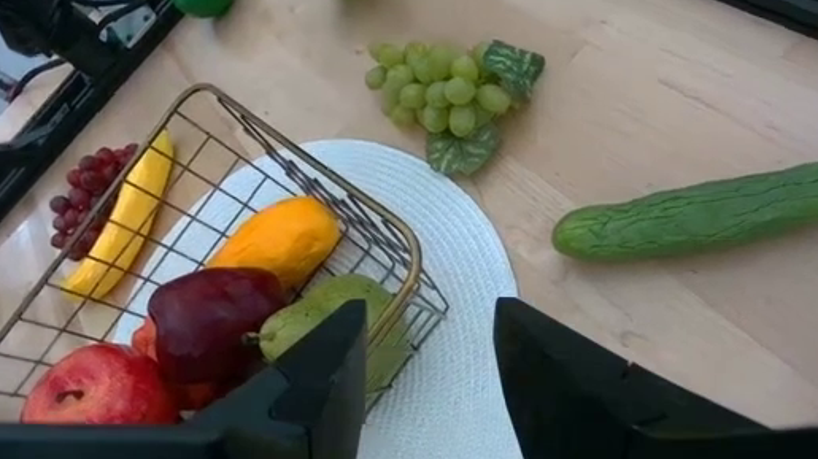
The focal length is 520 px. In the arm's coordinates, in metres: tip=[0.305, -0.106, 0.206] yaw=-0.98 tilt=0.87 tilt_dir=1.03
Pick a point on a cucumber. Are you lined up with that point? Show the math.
Cucumber: pixel (712, 216)
Going straight down, the gripper lands at: (574, 399)
Gap right in the picture ≈ 0.082 m
Gap up in the picture ≈ 0.081 m
Picture right, in the arm's axes = (cos(yaw), sin(yaw)) = (cos(-0.98), sin(-0.98)) = (0.557, -0.830)
Picture up, in the arm's axes = (-sin(yaw), cos(yaw)) = (0.830, 0.557)
Move = gap right × picture right + gap up × picture up = 0.082 × (0.557, -0.830) + 0.081 × (0.830, 0.557) = (0.113, -0.023) m
New position = tip + move = (0.305, -0.106) + (0.113, -0.023) = (0.418, -0.129) m
Length of the move = √(0.113² + (-0.023)²) = 0.115 m
Lined up (within 0.02 m)? 0.115 ≥ 0.02, so no
